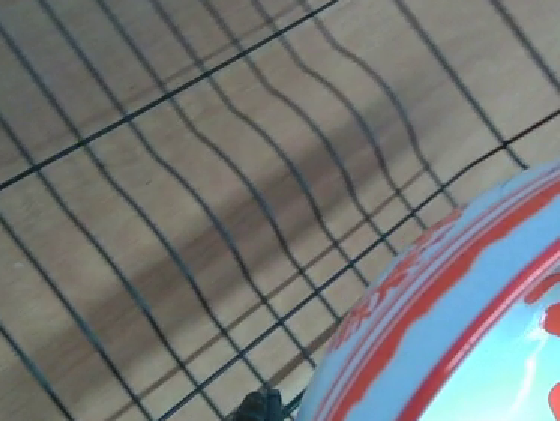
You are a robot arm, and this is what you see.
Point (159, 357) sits 301 millimeters from the camera.
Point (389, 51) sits 394 millimeters from the camera.
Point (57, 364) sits 287 millimeters from the camera.
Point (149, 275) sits 309 millimeters from the camera.
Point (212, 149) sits 336 millimeters from the camera.
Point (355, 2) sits 396 millimeters from the camera.
